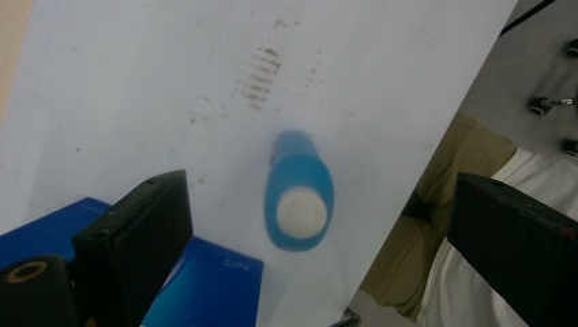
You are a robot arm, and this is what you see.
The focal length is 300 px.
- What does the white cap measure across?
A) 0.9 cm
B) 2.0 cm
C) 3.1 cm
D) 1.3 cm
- C
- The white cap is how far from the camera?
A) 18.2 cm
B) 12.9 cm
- A
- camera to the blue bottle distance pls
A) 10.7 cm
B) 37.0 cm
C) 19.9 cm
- C
